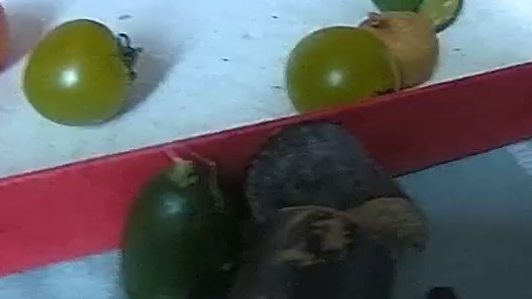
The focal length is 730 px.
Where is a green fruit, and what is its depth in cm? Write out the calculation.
Pixel: (80, 66)
Opposite edges: (55, 122), (103, 25)
Apparent size = √((103 - 55)² + (122 - 25)²) = 108 px
Physical size ≈ 3.4 cm
Distance from the camera = focal length × physical size / apparent size = 730 × 3.4 / 108 = 23.0 cm
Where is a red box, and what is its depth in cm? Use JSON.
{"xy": [4, 207], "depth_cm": 16.2}
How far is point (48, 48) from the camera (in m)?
0.218
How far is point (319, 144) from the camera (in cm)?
18.0
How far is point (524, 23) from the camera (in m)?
0.310
